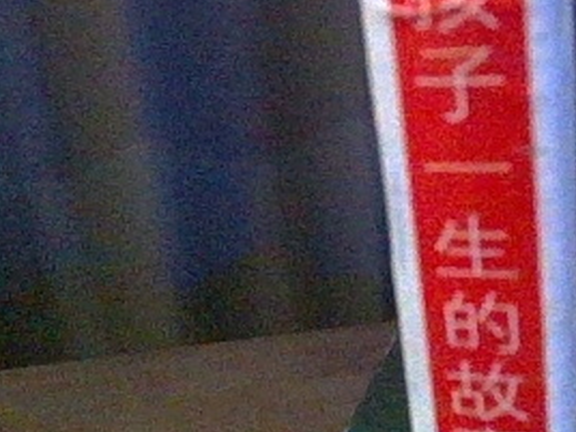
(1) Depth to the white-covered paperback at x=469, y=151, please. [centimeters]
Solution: 5.6 cm.
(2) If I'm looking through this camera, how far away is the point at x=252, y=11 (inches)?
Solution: 20.8 in.
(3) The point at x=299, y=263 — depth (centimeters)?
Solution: 59.8 cm.
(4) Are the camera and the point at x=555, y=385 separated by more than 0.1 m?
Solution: No.
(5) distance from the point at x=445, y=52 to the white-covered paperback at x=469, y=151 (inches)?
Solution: 0.3 in.
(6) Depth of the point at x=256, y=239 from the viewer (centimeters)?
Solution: 59.1 cm.
